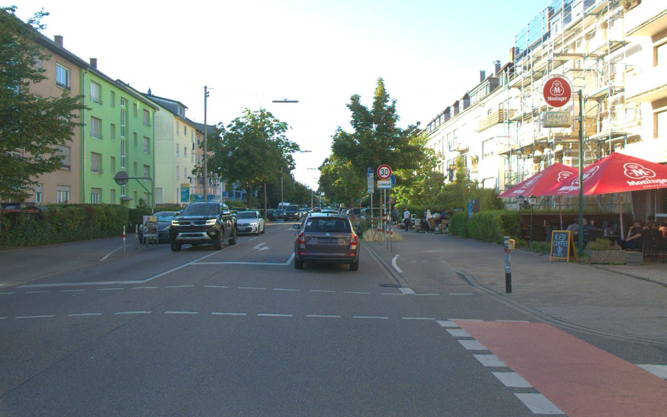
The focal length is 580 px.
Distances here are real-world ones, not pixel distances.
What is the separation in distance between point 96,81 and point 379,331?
45981 millimetres

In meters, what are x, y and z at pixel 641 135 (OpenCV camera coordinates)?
(14.03, -3.17, 26.45)

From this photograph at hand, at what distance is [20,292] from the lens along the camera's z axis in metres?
11.5

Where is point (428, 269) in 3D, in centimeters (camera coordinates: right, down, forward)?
(250, 153, 1542)

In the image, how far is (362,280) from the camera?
13.6 metres

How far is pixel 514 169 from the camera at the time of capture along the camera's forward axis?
131 ft

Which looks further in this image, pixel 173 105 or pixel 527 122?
pixel 173 105

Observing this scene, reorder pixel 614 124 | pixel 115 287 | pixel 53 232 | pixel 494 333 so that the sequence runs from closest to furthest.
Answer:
pixel 494 333 < pixel 115 287 < pixel 53 232 < pixel 614 124

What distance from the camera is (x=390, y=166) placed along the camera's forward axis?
28.4 meters

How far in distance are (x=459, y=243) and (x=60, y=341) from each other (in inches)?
786

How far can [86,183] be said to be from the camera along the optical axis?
45405 millimetres

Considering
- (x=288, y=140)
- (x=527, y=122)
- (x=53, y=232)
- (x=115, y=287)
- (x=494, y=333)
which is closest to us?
(x=494, y=333)

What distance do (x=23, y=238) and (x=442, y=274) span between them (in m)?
16.5

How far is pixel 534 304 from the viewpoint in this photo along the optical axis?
404 inches

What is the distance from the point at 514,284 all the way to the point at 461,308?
3.59 m

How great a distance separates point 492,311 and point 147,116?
58010mm

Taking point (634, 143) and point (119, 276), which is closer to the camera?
point (119, 276)

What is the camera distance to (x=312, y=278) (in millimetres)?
13605

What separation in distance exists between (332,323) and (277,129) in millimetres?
49356

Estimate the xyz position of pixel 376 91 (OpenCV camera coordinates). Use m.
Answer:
(2.10, -5.42, 28.42)

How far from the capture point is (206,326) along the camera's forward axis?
754cm

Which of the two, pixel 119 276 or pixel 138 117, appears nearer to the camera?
pixel 119 276

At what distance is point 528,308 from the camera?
9902 mm
